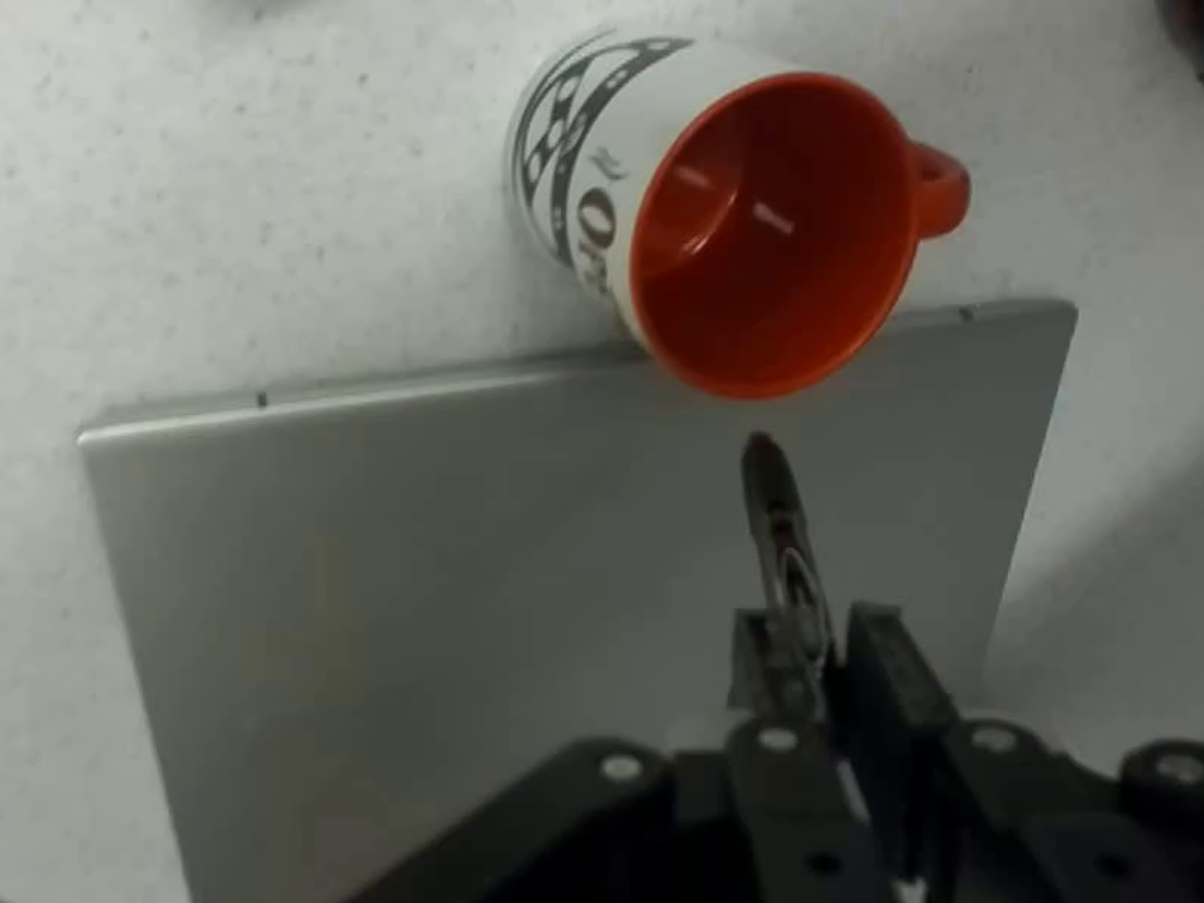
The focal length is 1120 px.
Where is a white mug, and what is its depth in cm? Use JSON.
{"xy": [735, 221], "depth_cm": 33.9}
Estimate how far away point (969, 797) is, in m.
0.12
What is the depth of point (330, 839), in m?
0.43
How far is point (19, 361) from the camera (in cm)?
31.2
